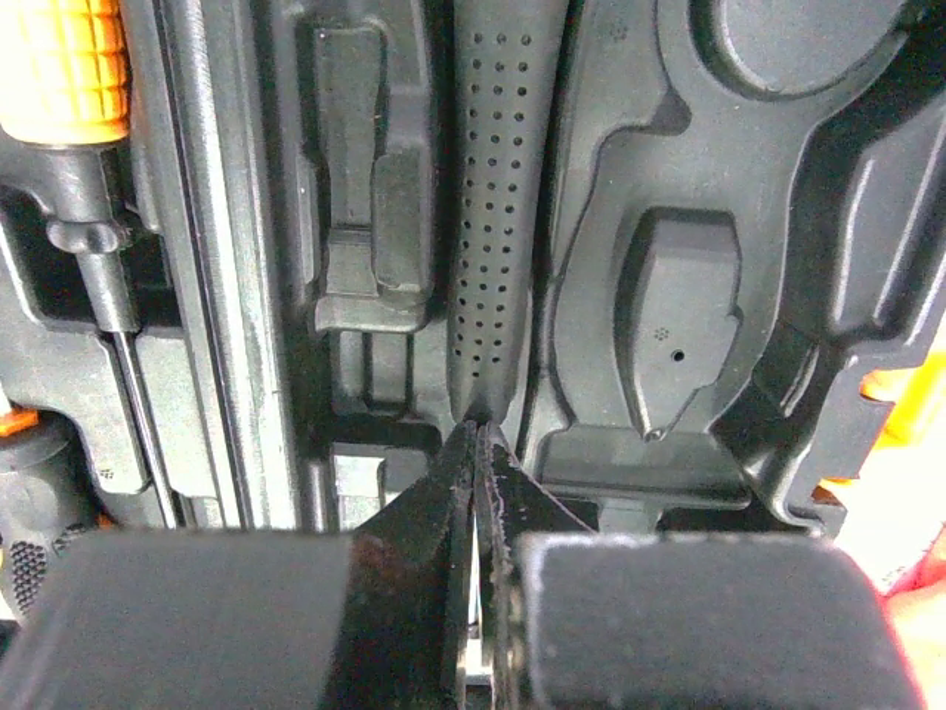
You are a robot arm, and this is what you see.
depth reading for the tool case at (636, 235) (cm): 13
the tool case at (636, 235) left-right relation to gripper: right
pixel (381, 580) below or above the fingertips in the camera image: below
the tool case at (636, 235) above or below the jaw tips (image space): above
